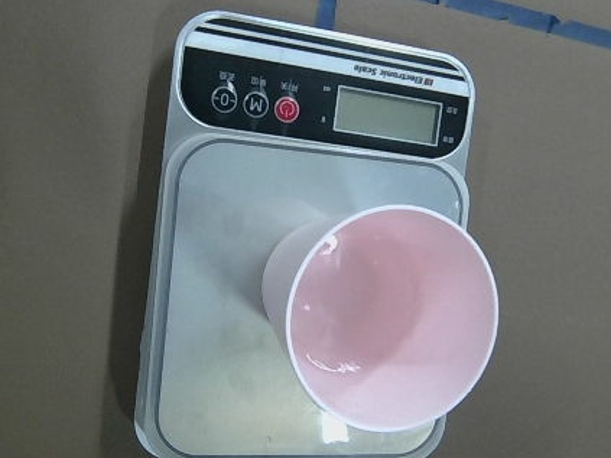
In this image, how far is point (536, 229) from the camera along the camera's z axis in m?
0.377

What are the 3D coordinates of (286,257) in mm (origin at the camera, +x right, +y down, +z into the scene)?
(-7, 11, 265)

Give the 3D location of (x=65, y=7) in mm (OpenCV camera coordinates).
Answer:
(-108, -100, 302)

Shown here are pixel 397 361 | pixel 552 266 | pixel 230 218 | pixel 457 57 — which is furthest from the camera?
pixel 552 266

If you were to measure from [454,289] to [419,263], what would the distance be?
0.020 m

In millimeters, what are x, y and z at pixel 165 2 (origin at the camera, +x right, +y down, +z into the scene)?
(-65, -106, 314)

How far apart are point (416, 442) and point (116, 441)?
0.489 feet

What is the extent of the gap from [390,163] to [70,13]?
161mm

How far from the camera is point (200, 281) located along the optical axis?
11.79 inches

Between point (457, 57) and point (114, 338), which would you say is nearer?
point (114, 338)

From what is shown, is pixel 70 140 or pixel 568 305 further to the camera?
pixel 568 305

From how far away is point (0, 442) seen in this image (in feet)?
1.012

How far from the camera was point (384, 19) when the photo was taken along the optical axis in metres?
0.344

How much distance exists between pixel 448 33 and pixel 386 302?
151 millimetres

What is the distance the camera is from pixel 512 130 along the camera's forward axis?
369 millimetres

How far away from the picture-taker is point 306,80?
12.46 inches

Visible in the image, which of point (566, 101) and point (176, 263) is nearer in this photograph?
point (176, 263)

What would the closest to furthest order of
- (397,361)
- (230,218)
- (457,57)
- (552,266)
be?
1. (397,361)
2. (230,218)
3. (457,57)
4. (552,266)

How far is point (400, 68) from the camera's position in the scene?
32.7cm

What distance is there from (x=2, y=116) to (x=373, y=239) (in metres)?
0.173

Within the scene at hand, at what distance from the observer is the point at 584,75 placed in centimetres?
37.8

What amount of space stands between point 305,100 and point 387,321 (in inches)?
4.32

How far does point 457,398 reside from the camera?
24.1 centimetres
